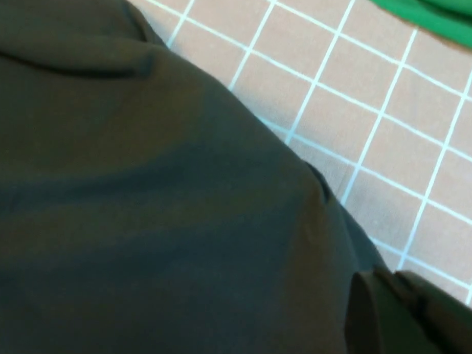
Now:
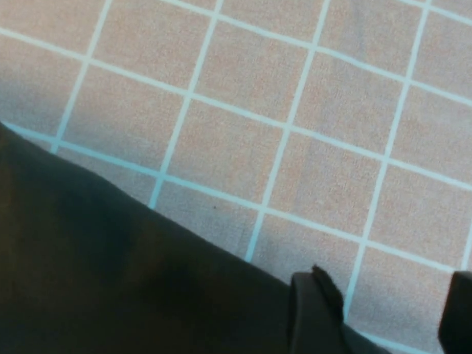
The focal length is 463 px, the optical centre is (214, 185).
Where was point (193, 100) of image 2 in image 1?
[293, 138]
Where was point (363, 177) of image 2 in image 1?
[407, 209]
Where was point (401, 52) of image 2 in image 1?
[443, 125]
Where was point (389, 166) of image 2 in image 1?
[427, 204]
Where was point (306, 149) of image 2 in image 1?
[369, 184]
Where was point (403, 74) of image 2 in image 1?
[442, 141]
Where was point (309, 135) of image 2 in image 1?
[372, 174]
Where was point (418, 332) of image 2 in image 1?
hidden
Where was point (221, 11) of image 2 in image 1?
[319, 79]
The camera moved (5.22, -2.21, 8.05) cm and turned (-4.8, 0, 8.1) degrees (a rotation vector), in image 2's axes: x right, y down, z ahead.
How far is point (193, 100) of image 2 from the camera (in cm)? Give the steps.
In image 1: (293, 138)
Lens distortion: small
Corrected for the turn = (293, 138) rotated by (4.8, 0, -8.1) degrees = (284, 88)
Parallax in x = 284 - 193 = 91 px
Pixels from centre = 284 - 214 = 70 px
Depth = (focal length * move right - pixels from centre * move ahead) / parallax = (463 * 5.22 - 70 * 8.05) / 91 = (2416.86 - 563.5) / 91 = 1853.36 / 91 = 20.4 cm
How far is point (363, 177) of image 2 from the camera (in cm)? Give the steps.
In image 1: (407, 209)
Lens distortion: small
Corrected for the turn = (407, 209) rotated by (4.8, 0, -8.1) degrees = (406, 143)
Parallax in x = 406 - 363 = 43 px
Pixels from centre = 406 - 214 = 192 px
Depth = (focal length * move right - pixels from centre * move ahead) / parallax = (463 * 5.22 - 192 * 8.05) / 43 = (2416.86 - 1545.6) / 43 = 871.26 / 43 = 20.3 cm
